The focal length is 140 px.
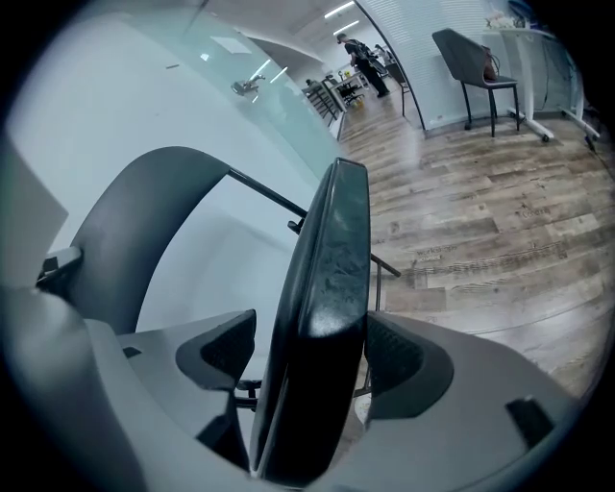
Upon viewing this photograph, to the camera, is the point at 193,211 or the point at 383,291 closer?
the point at 193,211

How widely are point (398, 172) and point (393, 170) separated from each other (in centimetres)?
5.5

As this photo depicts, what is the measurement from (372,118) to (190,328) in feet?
9.40

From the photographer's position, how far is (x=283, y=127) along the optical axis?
0.65 meters

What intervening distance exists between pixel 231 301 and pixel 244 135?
768 millimetres

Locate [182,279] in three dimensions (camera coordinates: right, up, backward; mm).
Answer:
(-384, -109, -357)

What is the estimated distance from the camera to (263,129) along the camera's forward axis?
69.7cm

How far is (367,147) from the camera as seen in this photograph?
1.38 metres

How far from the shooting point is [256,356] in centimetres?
49.1

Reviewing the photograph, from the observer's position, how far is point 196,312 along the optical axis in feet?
1.21

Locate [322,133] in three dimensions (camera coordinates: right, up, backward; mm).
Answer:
(126, 934, -1047)

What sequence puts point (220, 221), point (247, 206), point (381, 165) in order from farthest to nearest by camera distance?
point (381, 165) > point (247, 206) > point (220, 221)

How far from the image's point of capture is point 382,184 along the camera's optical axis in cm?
97.6

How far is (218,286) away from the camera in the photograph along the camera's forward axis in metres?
0.45

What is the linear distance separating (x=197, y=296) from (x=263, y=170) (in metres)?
0.62

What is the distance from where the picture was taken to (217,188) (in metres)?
0.49

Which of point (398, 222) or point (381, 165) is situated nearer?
point (398, 222)

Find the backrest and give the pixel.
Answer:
(134, 222)
